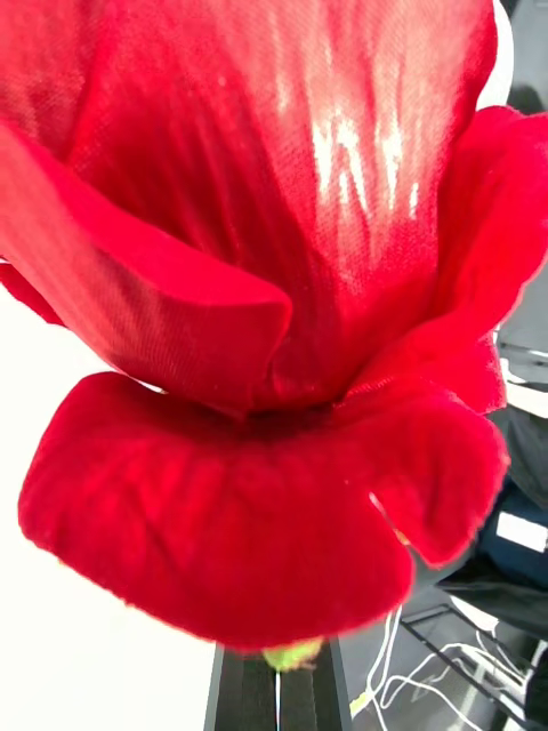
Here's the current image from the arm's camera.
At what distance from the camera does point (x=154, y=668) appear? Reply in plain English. The z-distance from the camera to point (x=154, y=668) is 12 in.
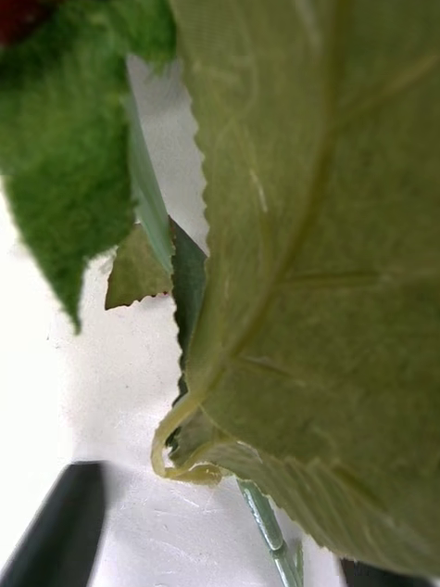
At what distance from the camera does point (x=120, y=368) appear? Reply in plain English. The z-distance from the camera to point (x=120, y=368) is 4 in.
